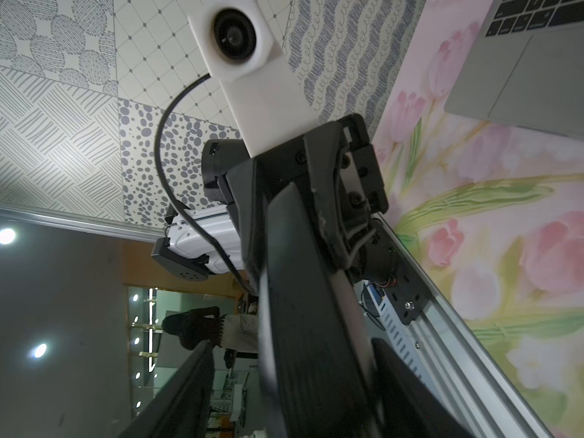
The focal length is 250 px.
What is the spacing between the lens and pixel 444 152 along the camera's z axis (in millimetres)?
384

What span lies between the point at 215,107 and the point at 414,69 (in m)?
0.440

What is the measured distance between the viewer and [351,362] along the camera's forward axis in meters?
0.062

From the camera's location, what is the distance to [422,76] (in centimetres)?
45.8

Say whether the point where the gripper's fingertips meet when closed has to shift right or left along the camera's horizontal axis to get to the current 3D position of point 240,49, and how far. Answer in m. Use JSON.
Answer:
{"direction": "left", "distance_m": 0.026}

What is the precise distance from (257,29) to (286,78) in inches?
1.11

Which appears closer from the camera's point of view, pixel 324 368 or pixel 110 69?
pixel 324 368

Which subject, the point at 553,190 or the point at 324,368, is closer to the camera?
the point at 324,368

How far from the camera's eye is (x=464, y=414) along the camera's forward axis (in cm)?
29.5

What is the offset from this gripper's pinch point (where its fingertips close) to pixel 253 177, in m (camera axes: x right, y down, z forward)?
(-0.020, -0.069, 0.030)

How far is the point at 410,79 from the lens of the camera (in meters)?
0.497

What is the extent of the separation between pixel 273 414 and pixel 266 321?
2.1 cm

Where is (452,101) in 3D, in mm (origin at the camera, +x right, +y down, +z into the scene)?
(244, -166, 371)

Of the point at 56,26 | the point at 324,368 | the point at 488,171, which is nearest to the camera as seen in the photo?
the point at 324,368

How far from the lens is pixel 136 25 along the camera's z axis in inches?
19.26

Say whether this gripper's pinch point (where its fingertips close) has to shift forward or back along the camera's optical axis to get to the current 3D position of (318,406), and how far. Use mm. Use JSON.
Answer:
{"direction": "back", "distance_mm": 36}

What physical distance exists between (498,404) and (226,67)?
384mm

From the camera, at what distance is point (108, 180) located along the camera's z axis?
2.096ft

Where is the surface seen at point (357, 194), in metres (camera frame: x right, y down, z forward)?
(0.038, -0.013, 0.142)

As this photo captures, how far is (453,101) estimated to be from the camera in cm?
37.0

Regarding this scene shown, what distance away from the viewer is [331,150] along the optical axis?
4.52 inches

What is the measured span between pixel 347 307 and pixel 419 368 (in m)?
0.379

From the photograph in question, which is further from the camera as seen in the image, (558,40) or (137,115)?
(137,115)

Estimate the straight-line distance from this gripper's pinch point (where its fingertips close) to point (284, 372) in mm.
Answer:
36

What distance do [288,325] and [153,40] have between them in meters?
0.646

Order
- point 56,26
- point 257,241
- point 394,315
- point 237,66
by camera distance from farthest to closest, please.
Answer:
point 56,26 > point 394,315 > point 237,66 > point 257,241

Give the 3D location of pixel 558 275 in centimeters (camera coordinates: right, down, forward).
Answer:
(24.9, 4.9, 23.2)
